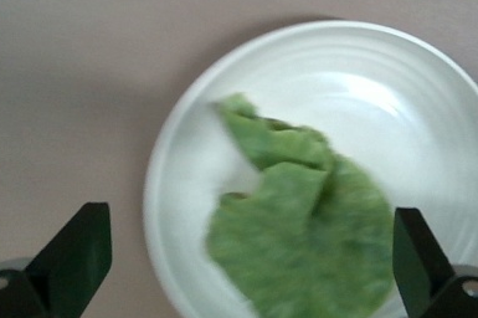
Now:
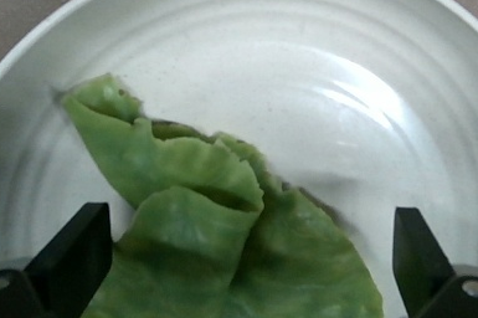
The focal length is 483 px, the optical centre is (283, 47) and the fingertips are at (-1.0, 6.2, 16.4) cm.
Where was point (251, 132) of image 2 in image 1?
[321, 124]
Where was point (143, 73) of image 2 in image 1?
[259, 91]
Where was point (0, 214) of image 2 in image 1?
[184, 170]
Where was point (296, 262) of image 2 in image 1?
[348, 199]
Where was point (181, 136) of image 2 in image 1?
[284, 128]
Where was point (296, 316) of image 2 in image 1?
[348, 231]
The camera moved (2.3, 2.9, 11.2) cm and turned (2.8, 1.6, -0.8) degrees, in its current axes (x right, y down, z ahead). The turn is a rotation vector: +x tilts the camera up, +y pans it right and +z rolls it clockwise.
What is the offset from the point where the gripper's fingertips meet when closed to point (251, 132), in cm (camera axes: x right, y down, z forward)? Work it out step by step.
Match in image 1: (321, 124)
Lens distortion: small
With the camera's turn undone = (321, 124) rotated by (-2.8, -1.6, 0.8) degrees = (306, 149)
Shift in x = 306 - 251 = 55 px
Pixels from centre = 306 - 283 = 23 px
Depth = (focal length × move right - pixels from centre × move ahead) / shift = (483 × 2.3 - 23 × 11.2) / 55 = (1110.9 - 257.6) / 55 = 853.3 / 55 = 15.5 cm
Right of the camera = (x - centre x) × depth / focal length = (251 - 283) × 15.5 / 483 = -1.0 cm
Down from the camera = (y - centre y) × depth / focal length = (132 - 47) × 15.5 / 483 = 2.7 cm
Offset = (right, down, depth) - fingertips = (-1.0, 2.7, 15.5) - (-1.0, 6.2, 16.4) = (0.0, -3.5, -0.9) cm
Would closing now pinch that exact spot? no
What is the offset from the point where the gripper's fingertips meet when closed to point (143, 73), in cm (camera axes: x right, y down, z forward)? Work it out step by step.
Match in image 1: (259, 91)
Lens distortion: small
With the camera's turn undone = (259, 91) rotated by (-2.8, -1.6, 0.8) degrees = (244, 115)
Shift in x = 244 - 143 = 101 px
Pixels from centre = 244 - 283 = -39 px
Depth = (focal length × move right - pixels from centre × move ahead) / shift = (483 × 2.3 - (-39) × 11.2) / 101 = (1110.9 - (-436.8)) / 101 = 1547.7 / 101 = 15.3 cm
Right of the camera = (x - centre x) × depth / focal length = (143 - 283) × 15.3 / 483 = -4.4 cm
Down from the camera = (y - centre y) × depth / focal length = (73 - 47) × 15.3 / 483 = 0.8 cm
Offset = (right, down, depth) - fingertips = (-4.4, 0.8, 15.3) - (-1.0, 6.2, 16.4) = (-3.4, -5.4, -1.1) cm
Would closing now pinch that exact spot? no
